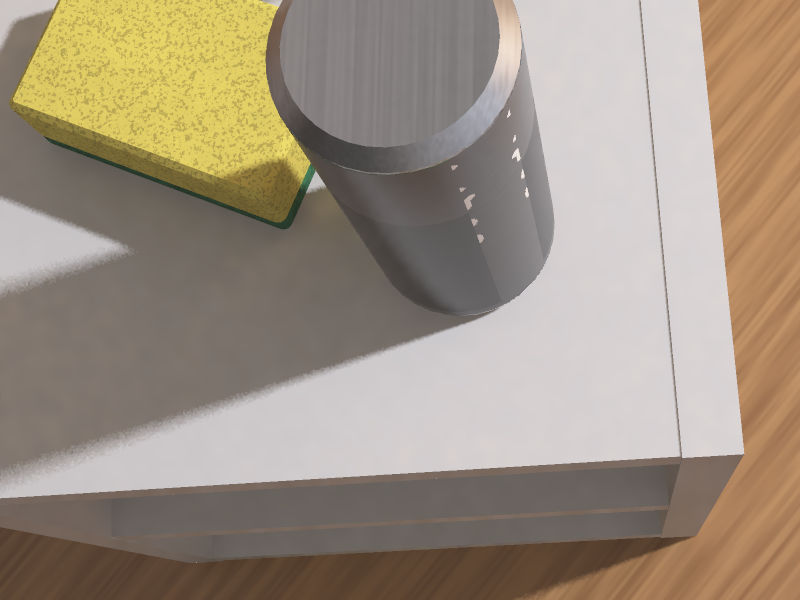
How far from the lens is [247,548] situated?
2.237 ft

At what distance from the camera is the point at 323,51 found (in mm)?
284

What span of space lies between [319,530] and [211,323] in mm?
282

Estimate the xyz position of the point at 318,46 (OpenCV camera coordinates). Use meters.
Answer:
(-0.017, -0.051, 0.285)

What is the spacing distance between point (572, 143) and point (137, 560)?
38.9 cm

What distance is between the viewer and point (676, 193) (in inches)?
15.87

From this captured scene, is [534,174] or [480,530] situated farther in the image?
[480,530]

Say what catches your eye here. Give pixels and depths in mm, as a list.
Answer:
- sponge (169,99): 401 mm

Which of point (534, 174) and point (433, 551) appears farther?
point (433, 551)

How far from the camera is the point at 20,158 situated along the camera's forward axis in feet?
1.442

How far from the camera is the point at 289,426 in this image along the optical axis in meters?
0.405

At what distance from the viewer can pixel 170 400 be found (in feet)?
1.355

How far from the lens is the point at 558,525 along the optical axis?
66.1 cm

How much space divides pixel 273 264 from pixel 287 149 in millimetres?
40

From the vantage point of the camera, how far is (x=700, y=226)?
1.311ft

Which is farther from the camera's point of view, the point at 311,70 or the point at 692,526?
the point at 692,526

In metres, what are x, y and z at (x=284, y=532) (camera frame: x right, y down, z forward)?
(-0.056, 0.113, 0.681)

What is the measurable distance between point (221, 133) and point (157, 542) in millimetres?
263
